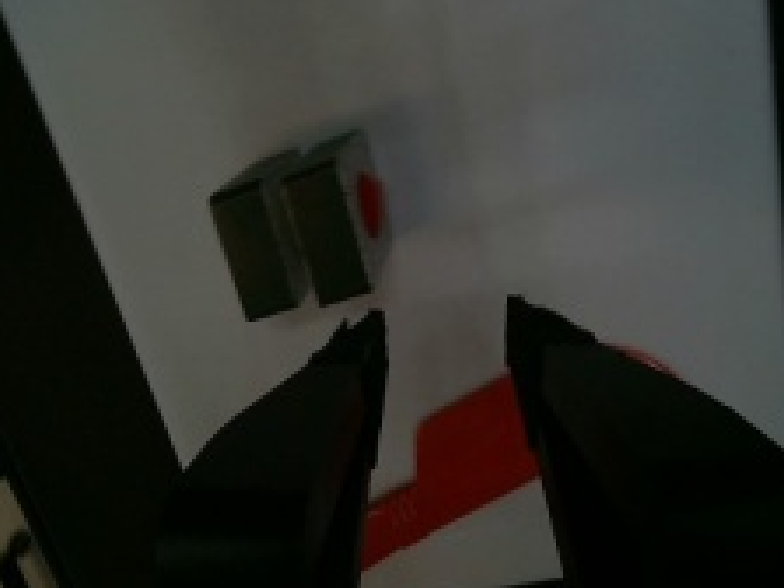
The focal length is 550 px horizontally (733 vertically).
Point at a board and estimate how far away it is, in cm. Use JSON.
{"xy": [530, 29], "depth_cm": 18.7}
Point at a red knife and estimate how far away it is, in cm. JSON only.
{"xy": [498, 456], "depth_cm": 23.6}
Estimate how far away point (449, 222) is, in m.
0.21
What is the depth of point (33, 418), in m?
0.27
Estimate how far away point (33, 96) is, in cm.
21.9
